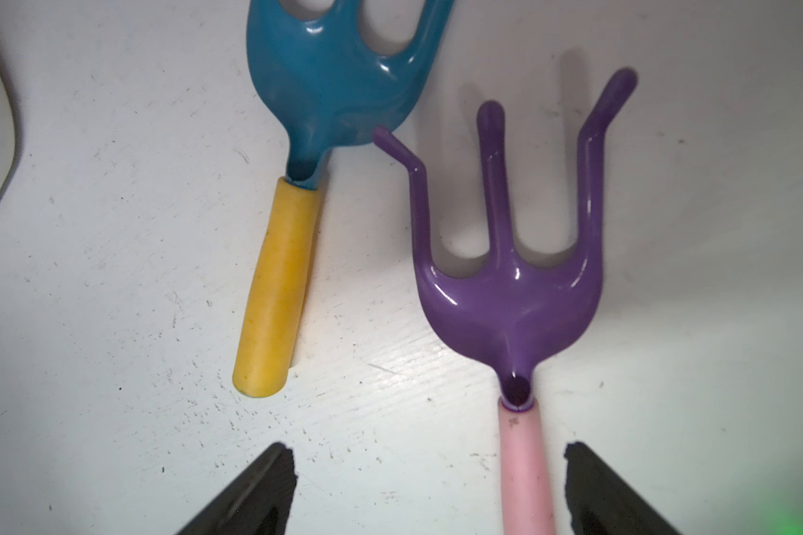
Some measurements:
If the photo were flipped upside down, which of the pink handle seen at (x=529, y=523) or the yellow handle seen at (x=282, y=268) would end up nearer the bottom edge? the yellow handle
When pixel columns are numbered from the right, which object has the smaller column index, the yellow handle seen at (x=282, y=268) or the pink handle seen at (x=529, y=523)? the pink handle
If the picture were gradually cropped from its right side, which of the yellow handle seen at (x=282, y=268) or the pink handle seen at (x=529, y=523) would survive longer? the yellow handle
